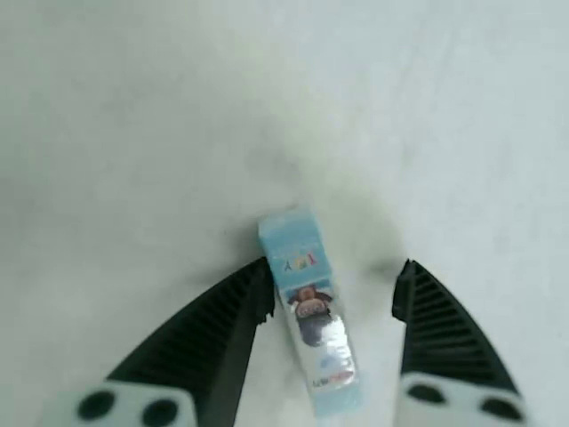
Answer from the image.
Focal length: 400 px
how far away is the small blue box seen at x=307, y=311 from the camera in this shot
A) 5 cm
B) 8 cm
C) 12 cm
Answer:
C) 12 cm
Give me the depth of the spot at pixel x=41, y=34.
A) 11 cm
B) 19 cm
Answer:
A) 11 cm
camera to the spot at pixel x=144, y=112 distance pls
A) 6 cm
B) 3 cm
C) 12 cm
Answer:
C) 12 cm
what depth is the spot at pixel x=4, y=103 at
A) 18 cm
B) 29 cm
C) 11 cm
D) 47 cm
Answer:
C) 11 cm
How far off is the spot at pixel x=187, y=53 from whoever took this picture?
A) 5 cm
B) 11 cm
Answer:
B) 11 cm
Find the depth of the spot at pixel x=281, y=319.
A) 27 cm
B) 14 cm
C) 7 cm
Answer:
B) 14 cm
